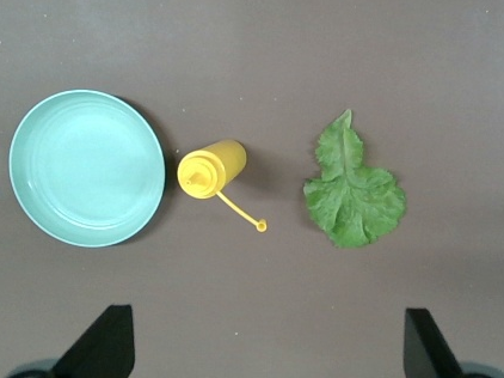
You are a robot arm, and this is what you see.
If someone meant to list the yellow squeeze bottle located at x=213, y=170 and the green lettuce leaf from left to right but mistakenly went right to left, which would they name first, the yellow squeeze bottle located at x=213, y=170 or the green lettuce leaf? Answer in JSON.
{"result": "the green lettuce leaf"}
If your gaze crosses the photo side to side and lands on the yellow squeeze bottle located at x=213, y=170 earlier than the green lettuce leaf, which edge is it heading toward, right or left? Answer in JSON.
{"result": "right"}
